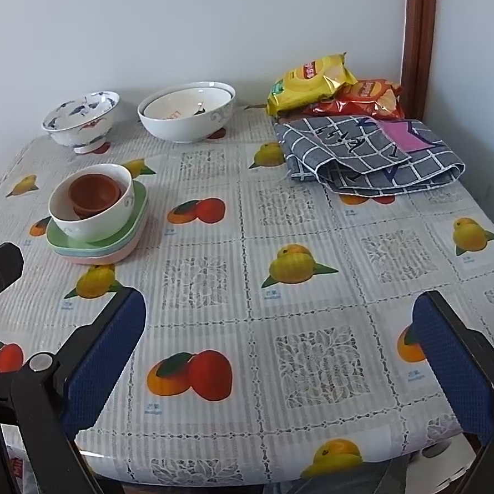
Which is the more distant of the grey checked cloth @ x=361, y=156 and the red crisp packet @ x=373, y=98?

the red crisp packet

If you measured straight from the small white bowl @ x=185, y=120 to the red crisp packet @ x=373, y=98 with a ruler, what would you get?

approx. 35.5 centimeters

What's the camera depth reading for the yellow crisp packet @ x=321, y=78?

approx. 62.9 centimeters

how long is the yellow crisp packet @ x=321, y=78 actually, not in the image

approx. 16.7 centimeters

